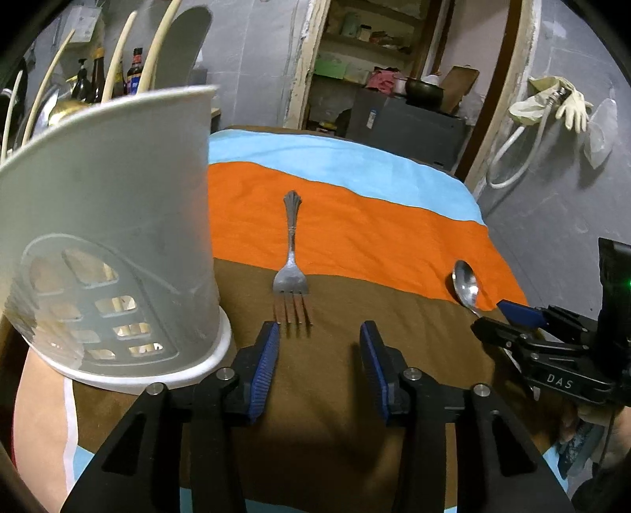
Could you check which is nearer to the camera, the steel fork at (x=291, y=272) or the white utensil holder at (x=114, y=245)? -> the white utensil holder
Does the gap between the lens and the point at (x=329, y=325) exceed 9 centimeters? Reply YES or NO. -> YES
How much distance separates the camera from the point at (x=359, y=445)? Measure in cm. -> around 9.7 centimeters
